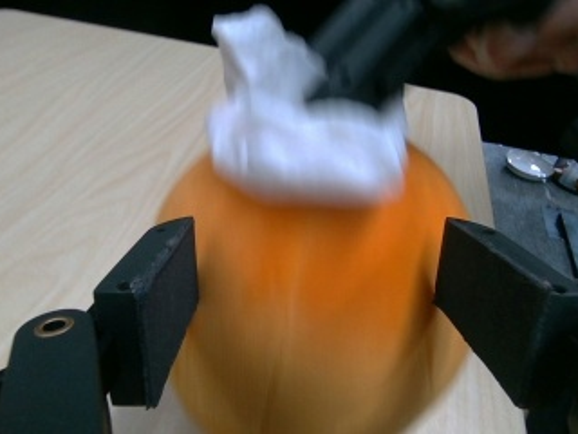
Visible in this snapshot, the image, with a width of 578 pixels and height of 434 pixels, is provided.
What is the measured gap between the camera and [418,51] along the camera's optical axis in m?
0.109

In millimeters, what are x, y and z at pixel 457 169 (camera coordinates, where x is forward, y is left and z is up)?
(312, -134, 38)

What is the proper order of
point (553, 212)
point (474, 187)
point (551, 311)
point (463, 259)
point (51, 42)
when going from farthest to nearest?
point (553, 212) → point (51, 42) → point (474, 187) → point (463, 259) → point (551, 311)

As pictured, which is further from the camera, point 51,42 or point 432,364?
point 51,42

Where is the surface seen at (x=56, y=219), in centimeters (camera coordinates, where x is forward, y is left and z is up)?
(23.2, 13.9, -0.2)

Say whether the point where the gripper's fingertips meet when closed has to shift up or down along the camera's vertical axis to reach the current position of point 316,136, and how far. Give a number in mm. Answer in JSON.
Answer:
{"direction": "up", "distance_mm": 28}

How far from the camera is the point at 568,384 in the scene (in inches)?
2.78

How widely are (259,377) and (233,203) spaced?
0.138ft

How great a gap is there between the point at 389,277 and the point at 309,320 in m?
0.035

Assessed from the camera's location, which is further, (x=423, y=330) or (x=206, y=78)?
(x=206, y=78)

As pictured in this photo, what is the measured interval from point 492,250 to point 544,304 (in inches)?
0.64

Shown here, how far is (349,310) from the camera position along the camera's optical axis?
0.105 meters

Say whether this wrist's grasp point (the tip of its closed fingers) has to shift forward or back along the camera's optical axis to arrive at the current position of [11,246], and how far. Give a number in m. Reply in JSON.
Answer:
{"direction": "forward", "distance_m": 0.100}

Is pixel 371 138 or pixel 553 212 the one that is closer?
pixel 371 138

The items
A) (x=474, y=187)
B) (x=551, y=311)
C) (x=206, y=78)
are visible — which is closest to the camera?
(x=551, y=311)

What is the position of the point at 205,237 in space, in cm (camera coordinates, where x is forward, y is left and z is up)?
(10.4, 2.2, -0.6)

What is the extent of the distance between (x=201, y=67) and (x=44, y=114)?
16.1 centimetres

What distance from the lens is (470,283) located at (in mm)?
87

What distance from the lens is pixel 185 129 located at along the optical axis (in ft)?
1.045

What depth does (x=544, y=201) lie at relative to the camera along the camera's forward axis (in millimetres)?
1390

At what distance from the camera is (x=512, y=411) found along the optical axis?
17.1 cm

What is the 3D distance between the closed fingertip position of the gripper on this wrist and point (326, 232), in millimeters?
5

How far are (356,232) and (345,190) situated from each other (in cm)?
1.6

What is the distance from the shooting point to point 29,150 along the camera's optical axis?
0.279 m

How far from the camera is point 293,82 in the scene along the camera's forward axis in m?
0.106

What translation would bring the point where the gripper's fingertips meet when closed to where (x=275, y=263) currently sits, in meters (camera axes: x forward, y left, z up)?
(-0.010, 0.012, -0.005)

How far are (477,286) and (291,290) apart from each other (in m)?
0.040
